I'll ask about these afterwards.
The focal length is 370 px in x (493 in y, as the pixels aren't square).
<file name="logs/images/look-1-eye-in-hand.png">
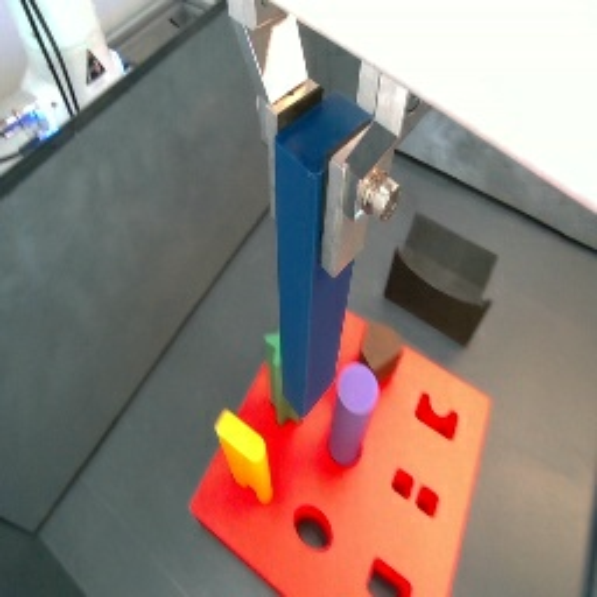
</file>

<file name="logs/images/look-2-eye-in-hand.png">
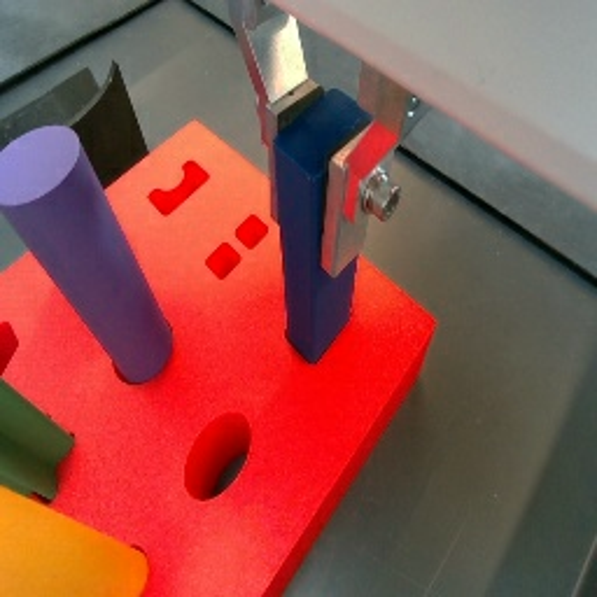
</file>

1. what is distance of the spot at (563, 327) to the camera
246mm.
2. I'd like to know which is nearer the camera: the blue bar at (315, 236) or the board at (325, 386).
The blue bar.
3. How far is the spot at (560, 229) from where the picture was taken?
264mm.
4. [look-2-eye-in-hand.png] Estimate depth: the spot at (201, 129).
294mm.
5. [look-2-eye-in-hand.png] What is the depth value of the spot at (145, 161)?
282mm.
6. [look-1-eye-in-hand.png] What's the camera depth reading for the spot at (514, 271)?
530mm.
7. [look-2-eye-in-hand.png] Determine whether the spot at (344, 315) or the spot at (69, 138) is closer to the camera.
The spot at (69, 138).
